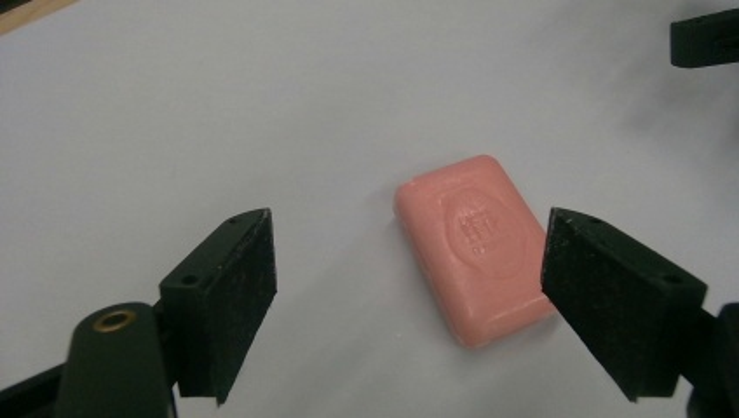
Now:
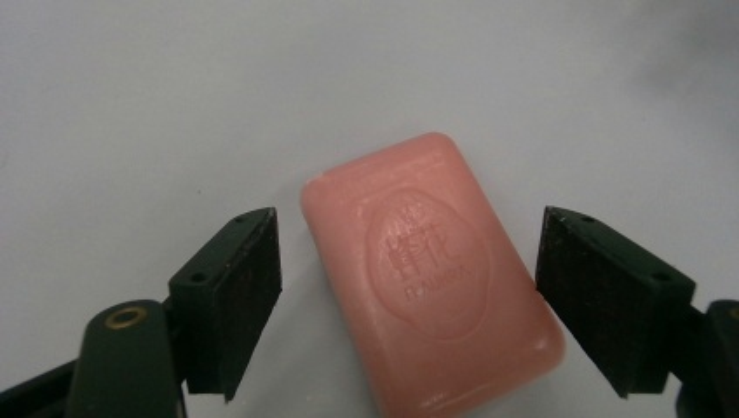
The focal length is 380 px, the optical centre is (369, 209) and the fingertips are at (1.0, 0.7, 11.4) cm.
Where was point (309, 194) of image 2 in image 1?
[403, 191]
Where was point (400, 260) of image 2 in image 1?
[468, 231]
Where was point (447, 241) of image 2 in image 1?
[498, 220]
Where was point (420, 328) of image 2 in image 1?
[484, 272]
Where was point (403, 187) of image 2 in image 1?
[467, 187]
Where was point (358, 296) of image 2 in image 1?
[441, 253]
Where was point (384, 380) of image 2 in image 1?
[461, 303]
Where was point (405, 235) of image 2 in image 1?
[470, 216]
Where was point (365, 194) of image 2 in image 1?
[442, 191]
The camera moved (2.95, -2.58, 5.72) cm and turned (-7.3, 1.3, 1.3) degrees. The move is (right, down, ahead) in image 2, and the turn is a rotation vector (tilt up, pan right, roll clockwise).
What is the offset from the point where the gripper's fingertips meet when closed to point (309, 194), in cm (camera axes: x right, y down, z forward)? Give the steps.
Same point in image 1: (403, 191)
Lens distortion: small
With the camera's turn undone = (403, 191) rotated by (7.3, -1.3, -1.3) degrees = (394, 141)
Shift in x = 394 - 309 = 85 px
Pixels from centre = 394 - 369 = 25 px
Depth = (focal length × move right - pixels from centre × move ahead) / shift = (380 × 2.95 - 25 × 5.72) / 85 = (1121 - 143) / 85 = 978 / 85 = 11.5 cm
Right of the camera = (x - centre x) × depth / focal length = (309 - 369) × 11.5 / 380 = -1.8 cm
Down from the camera = (y - centre y) × depth / focal length = (194 - 209) × 11.5 / 380 = -0.5 cm
From the fingertips = (right, down, depth) - fingertips = (-1.8, -0.5, 11.5) - (1.0, 0.7, 11.4) = (-2.8, -1.2, 0.1) cm
Between the fingers? maybe
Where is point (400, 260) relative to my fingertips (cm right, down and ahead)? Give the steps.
Same point in image 1: (468, 231)
Lens distortion: small
With the camera's turn undone = (468, 231) rotated by (7.3, -1.3, -1.3) degrees = (459, 180)
Shift in y = 180 - 260 = -80 px
Pixels from centre = 180 - 209 = -29 px
Depth = (focal length × move down - pixels from centre × move ahead) / shift = (380 × (-2.58) - (-29) × 5.72) / (-80) = (-980.4 - (-165.88)) / (-80) = -814.52 / (-80) = 10.2 cm
Right of the camera = (x - centre x) × depth / focal length = (400 - 369) × 10.2 / 380 = 0.8 cm
Down from the camera = (y - centre y) × depth / focal length = (260 - 209) × 10.2 / 380 = 1.4 cm
From the fingertips = (right, down, depth) - fingertips = (0.8, 1.4, 10.2) - (1.0, 0.7, 11.4) = (-0.2, 0.7, -1.2) cm
Between the fingers? yes
